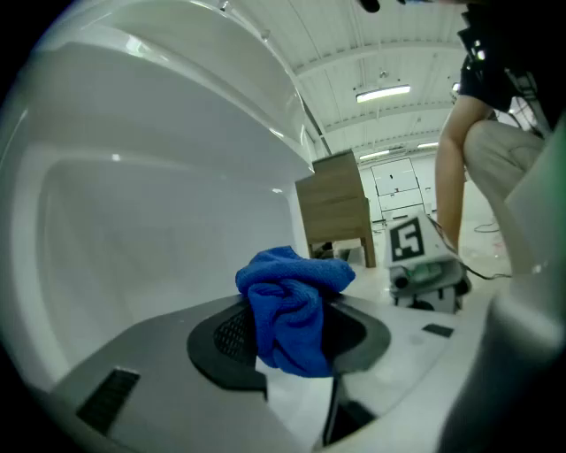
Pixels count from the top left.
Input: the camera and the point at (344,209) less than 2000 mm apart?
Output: Yes
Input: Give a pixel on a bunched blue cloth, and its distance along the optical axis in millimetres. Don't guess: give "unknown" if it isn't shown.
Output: (291,310), 69 mm
